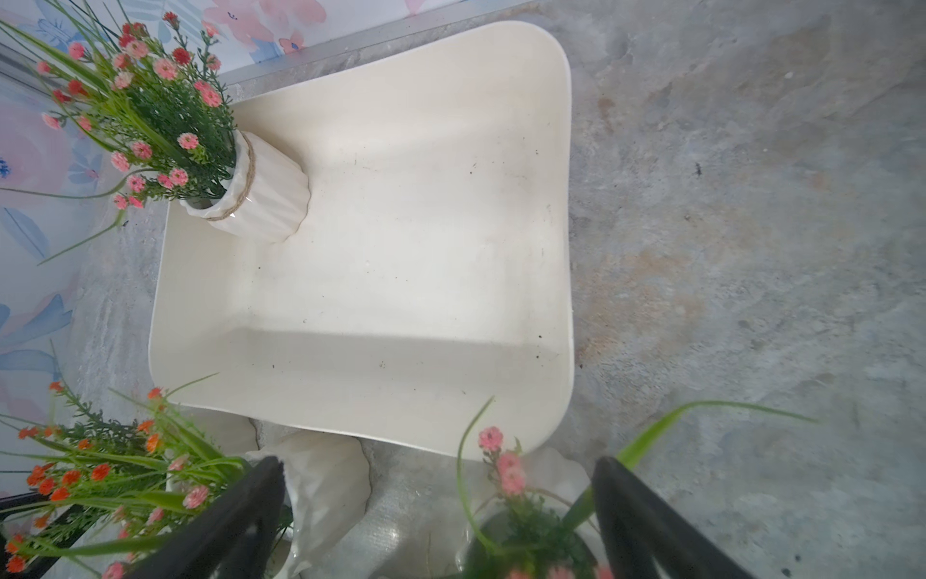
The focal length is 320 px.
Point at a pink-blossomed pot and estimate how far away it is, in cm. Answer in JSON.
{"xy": [262, 208], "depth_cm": 29.8}
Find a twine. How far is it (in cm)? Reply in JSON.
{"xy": [252, 161], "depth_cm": 27.8}
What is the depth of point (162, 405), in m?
0.193
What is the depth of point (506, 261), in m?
0.261
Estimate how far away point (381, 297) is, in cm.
29.5
